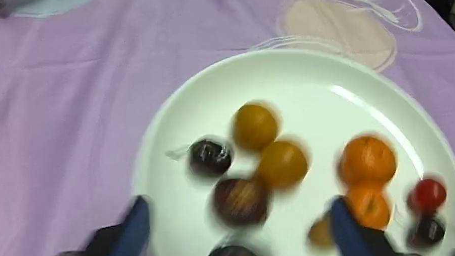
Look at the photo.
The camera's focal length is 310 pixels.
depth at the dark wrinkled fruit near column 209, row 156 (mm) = 206
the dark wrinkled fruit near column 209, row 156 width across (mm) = 30
